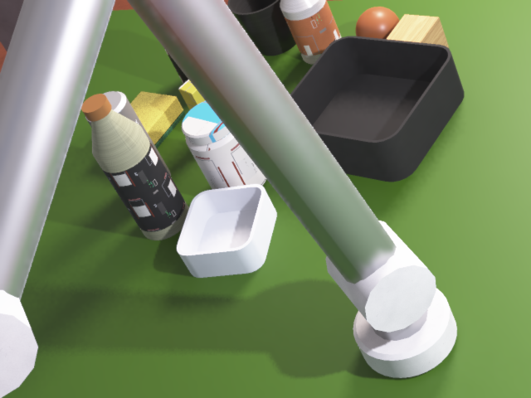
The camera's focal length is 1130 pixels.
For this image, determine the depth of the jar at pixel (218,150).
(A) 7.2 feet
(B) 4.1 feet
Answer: B
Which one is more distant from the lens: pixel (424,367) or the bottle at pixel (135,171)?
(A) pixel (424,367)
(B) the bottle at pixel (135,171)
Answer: B
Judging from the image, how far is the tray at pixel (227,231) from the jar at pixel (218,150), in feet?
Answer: 0.3 feet.
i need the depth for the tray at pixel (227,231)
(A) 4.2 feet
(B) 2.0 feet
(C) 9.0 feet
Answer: A
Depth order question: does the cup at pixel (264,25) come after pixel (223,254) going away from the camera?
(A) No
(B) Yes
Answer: B
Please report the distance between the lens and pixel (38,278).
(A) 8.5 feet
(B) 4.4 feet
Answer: B
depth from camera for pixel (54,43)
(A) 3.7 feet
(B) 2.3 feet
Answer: B
